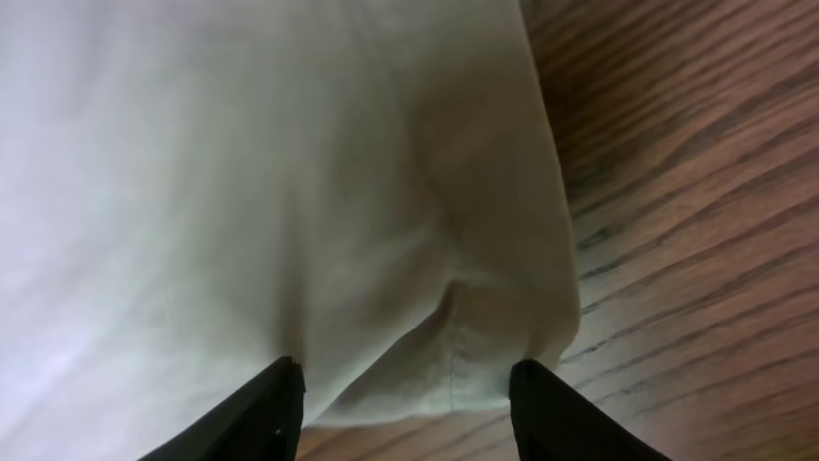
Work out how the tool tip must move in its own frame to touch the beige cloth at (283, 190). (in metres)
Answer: Left: 0.029 m; up: 0.038 m; forward: 0.022 m
